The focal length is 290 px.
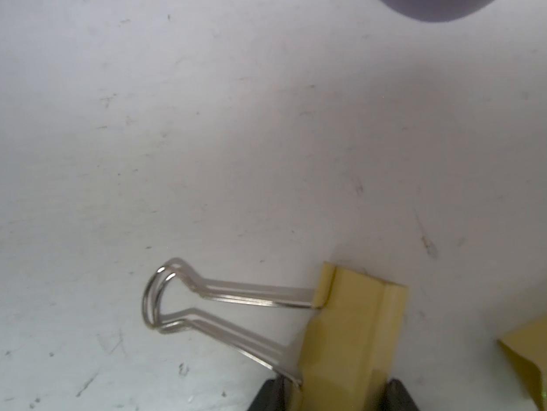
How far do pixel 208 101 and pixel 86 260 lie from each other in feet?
0.201

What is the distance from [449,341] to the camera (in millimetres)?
83

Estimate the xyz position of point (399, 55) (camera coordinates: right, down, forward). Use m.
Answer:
(0.043, -0.047, 0.096)

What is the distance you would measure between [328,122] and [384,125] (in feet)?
0.061

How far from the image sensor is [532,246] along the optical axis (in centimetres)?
8.1

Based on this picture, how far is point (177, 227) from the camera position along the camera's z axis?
0.102 meters

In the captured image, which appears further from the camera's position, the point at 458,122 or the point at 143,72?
the point at 143,72

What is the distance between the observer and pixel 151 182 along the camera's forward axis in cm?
10.6

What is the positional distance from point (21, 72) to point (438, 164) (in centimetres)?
14.0

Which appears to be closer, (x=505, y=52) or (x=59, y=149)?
(x=505, y=52)

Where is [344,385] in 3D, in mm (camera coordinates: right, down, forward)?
(19, 45, 74)

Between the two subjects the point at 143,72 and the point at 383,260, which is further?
the point at 143,72

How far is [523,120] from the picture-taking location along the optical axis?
86 millimetres

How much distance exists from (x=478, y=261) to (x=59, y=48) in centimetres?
15.3

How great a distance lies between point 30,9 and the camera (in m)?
0.120

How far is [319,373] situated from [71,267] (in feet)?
0.277

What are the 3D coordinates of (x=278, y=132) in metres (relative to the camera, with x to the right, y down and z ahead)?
(0.003, -0.022, 0.100)

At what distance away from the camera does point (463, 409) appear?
8.0 centimetres

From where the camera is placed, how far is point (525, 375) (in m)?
0.071

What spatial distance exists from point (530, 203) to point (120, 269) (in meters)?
0.135

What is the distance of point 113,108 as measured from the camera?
111mm
